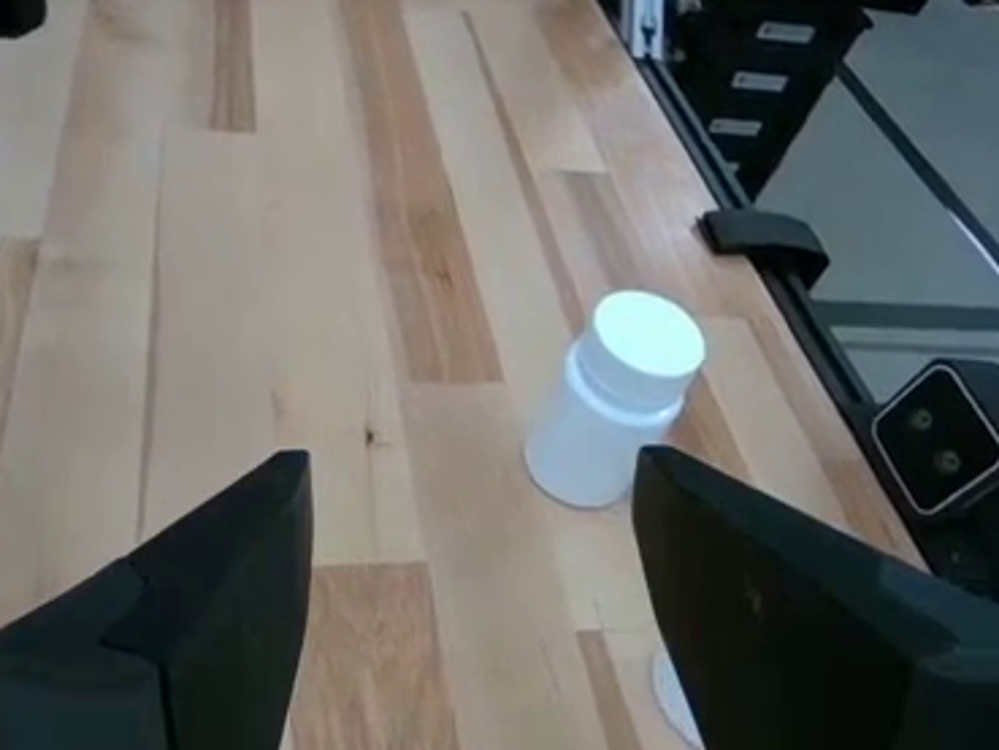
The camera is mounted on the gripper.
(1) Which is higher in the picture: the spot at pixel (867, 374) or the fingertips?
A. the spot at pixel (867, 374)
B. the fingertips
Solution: A. the spot at pixel (867, 374)
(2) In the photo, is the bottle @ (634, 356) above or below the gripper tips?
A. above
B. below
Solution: A. above
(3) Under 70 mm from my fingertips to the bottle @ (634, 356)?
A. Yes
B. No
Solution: B. No
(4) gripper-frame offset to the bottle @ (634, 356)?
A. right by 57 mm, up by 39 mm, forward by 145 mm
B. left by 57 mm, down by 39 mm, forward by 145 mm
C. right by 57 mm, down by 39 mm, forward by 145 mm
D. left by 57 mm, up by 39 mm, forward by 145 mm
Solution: C. right by 57 mm, down by 39 mm, forward by 145 mm
